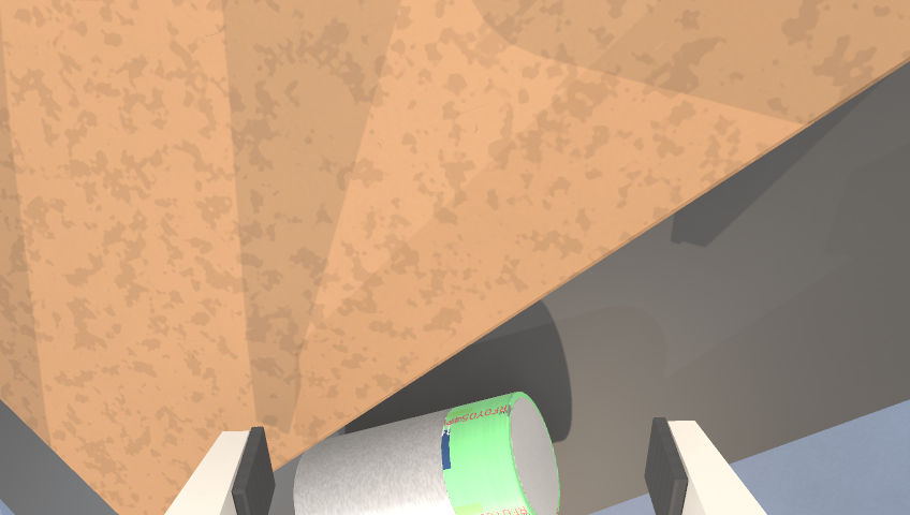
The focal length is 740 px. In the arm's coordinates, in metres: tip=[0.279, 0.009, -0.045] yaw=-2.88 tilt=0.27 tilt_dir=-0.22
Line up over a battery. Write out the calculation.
Battery: at (437, 465)
Spot straight below the gripper: (501, 332)
Gap right in the image ≈ -0.011 m
Gap up in the image ≈ -0.022 m
Image right, in the arm's axes = (cos(yaw), sin(yaw)) = (cos(-2.88), sin(-2.88)) = (-0.966, -0.259)
Image up, in the arm's axes = (-sin(yaw), cos(yaw)) = (0.259, -0.966)
Move = gap right × image right + gap up × image up = -0.011 × (-0.966, -0.259) + (-0.022) × (0.259, -0.966) = (0.005, 0.024) m
Target = tip + move = (0.279, 0.009) + (0.005, 0.024) = (0.284, 0.033) m
Length of the move = √(0.005² + 0.024²) = 0.025 m
Lined up already (within 0.02 m)? 0.025 ≥ 0.02, so no
